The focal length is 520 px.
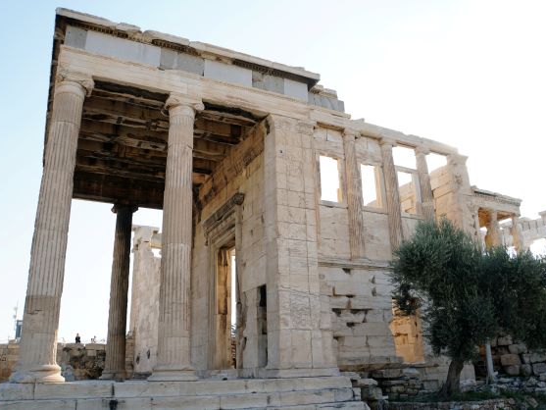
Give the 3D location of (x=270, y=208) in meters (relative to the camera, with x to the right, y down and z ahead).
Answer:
(-0.07, 0.08, 12.27)

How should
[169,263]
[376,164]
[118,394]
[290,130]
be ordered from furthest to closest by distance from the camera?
[376,164]
[290,130]
[169,263]
[118,394]

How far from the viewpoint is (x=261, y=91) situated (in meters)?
12.8

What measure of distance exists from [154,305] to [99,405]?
1562 centimetres

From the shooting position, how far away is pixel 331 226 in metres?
16.4

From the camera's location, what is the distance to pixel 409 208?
67.0ft

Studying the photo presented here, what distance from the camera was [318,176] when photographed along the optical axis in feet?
55.7

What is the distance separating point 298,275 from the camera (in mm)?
11639

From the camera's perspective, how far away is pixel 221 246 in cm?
1648

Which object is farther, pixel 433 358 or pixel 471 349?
pixel 433 358

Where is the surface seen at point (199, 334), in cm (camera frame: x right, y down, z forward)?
(-231, 408, 1636)

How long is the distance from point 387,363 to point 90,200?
1157cm

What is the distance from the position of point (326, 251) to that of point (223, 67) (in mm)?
6509

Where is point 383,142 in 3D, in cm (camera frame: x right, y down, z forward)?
(398, -223, 1855)

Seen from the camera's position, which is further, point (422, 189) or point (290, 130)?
point (422, 189)

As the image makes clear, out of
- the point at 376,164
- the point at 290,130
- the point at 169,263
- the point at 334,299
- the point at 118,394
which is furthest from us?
the point at 376,164

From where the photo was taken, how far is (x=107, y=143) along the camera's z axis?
53.1ft

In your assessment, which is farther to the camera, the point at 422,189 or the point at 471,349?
the point at 422,189

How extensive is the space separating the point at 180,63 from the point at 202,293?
7.61m

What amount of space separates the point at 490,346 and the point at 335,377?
349 inches

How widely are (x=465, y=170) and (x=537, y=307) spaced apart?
8.32 metres

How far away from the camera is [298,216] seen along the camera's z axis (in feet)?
39.9

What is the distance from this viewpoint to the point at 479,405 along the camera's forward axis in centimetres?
1164
